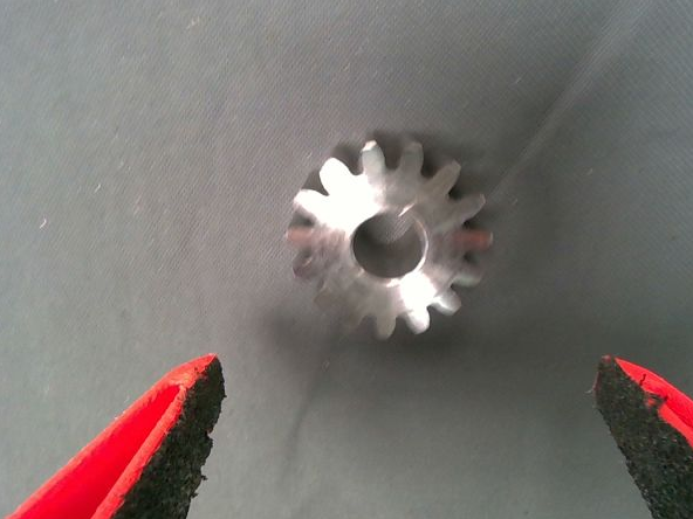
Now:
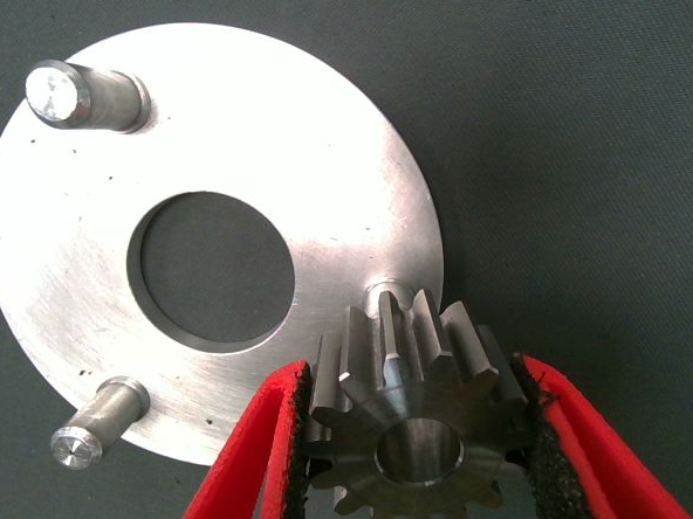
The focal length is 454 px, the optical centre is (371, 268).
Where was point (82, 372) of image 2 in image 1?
out of view
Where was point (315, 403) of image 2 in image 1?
on the gripper
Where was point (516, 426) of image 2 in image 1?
on the gripper
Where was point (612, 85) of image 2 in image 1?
out of view
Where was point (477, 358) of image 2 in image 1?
on the gripper
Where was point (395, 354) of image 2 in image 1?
moved
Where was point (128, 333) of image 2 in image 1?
out of view
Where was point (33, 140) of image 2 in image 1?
out of view
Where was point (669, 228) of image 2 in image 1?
out of view
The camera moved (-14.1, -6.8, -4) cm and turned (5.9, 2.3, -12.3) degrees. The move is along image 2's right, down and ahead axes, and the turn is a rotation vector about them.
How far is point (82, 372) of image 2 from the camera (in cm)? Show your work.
In image 1: out of view, so can't triangulate
Depth ≈ 14.0 cm
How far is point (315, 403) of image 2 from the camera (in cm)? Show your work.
In image 1: it moves with the camera, so can't triangulate
Depth ≈ 7.6 cm
